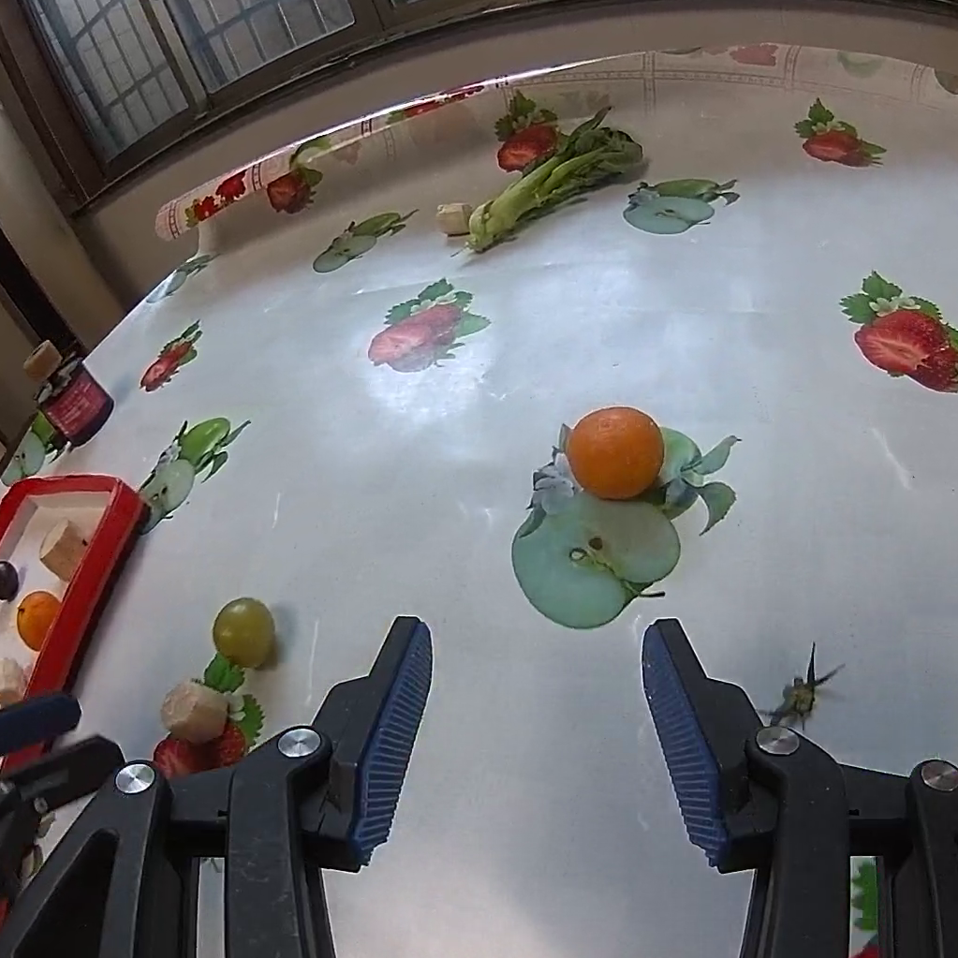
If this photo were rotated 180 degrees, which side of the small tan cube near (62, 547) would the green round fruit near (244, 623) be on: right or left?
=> left
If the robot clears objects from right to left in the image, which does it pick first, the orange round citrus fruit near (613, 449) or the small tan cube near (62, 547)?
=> the orange round citrus fruit
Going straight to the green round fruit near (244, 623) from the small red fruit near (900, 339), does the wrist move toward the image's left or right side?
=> left
